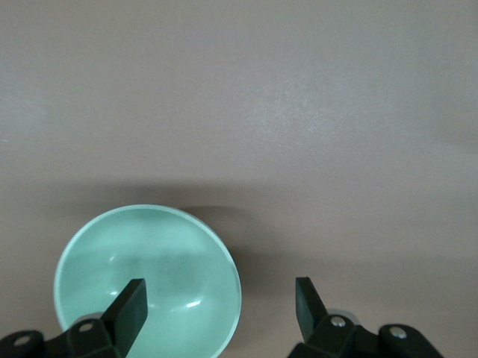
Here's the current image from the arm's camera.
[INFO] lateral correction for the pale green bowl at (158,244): left
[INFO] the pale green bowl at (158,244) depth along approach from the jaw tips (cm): 8.6
